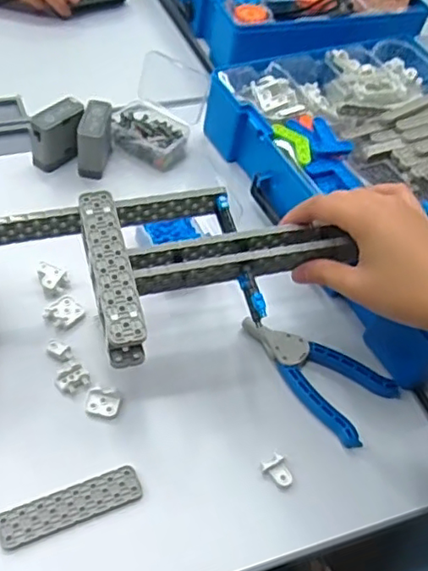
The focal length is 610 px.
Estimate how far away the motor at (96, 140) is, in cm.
59.6
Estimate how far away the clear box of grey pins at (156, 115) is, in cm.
63.7
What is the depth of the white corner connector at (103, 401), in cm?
46.2
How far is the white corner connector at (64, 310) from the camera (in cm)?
50.4
